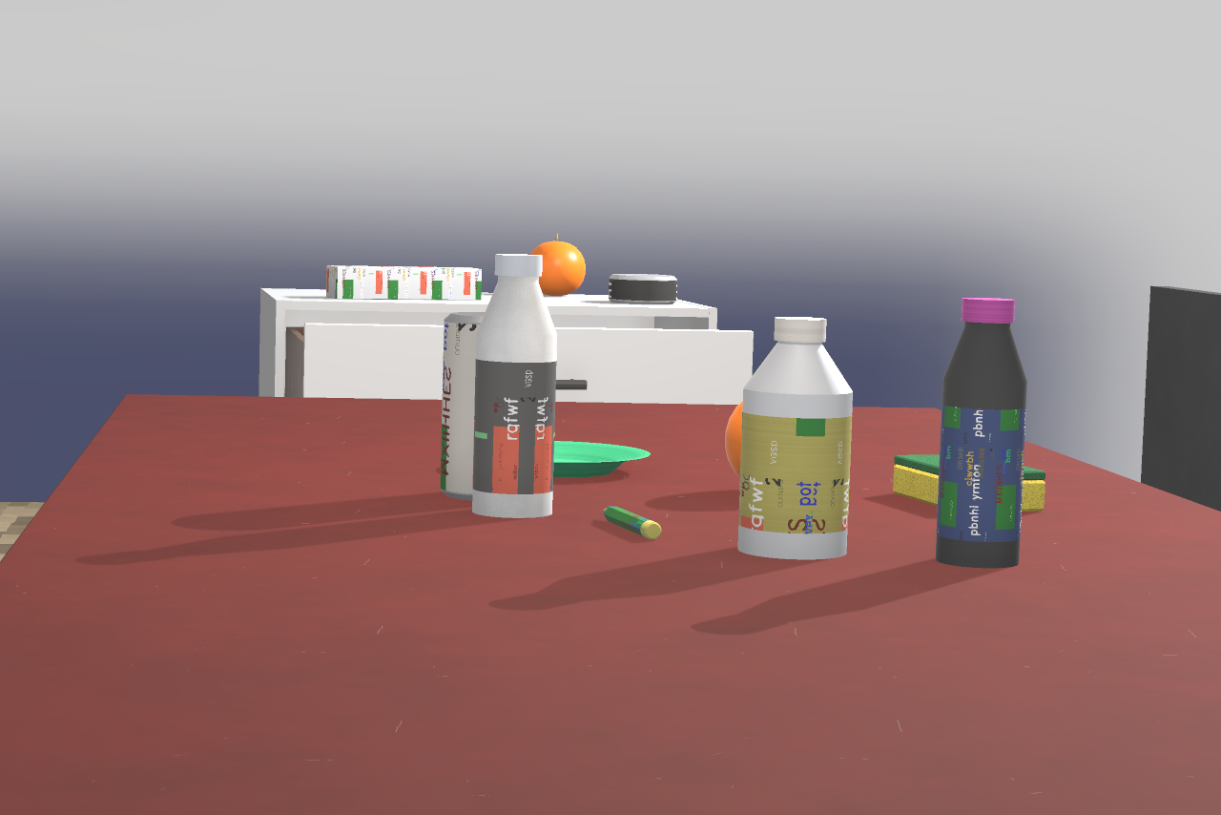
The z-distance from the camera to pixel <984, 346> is 1.4 m.
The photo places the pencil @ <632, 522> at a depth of 1.4 m.
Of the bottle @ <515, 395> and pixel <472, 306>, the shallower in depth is the bottle @ <515, 395>.
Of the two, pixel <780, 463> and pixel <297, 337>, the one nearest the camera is pixel <780, 463>.
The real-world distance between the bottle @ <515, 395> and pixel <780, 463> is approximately 0.2 m.
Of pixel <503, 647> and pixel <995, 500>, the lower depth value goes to pixel <503, 647>.
